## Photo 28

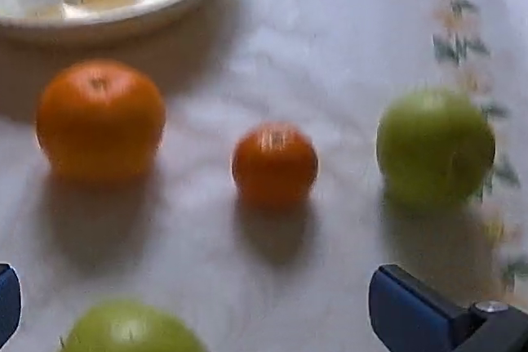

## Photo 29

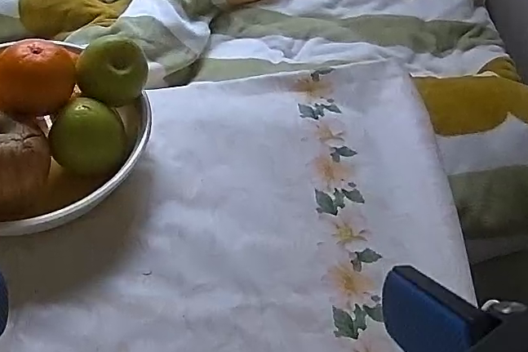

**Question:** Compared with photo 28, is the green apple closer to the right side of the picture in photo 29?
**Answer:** no

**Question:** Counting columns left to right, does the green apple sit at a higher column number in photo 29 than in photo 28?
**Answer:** no

